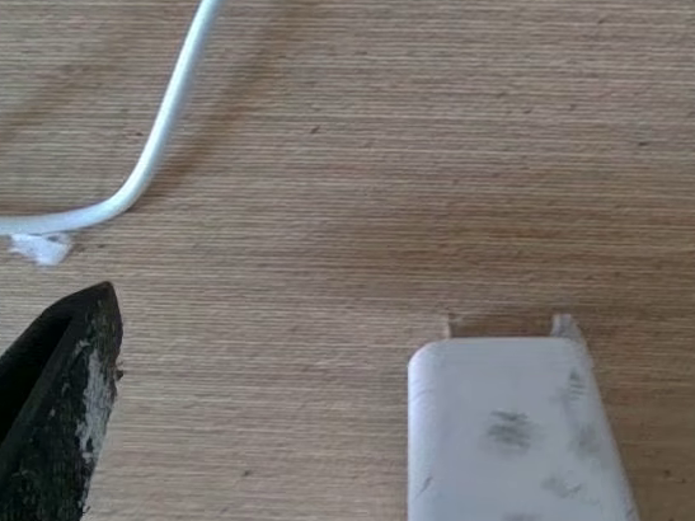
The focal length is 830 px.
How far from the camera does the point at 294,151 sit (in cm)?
13.8

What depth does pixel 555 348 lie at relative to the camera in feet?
0.40

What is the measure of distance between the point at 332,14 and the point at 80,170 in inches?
1.94

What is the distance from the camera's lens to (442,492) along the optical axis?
0.10m

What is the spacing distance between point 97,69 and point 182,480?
73mm

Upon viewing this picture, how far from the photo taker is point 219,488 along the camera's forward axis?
0.15 metres

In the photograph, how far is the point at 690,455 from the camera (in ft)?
0.47

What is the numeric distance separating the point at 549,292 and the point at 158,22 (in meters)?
0.08

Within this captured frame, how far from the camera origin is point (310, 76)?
0.14 metres

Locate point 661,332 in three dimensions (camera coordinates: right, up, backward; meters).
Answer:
(0.054, -0.012, -0.140)

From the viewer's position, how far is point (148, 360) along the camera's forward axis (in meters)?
0.15

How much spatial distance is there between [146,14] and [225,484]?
82 mm

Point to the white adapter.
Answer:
(519, 477)

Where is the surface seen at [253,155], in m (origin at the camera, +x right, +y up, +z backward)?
(-0.015, 0.017, -0.139)

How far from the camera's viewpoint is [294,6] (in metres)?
0.14
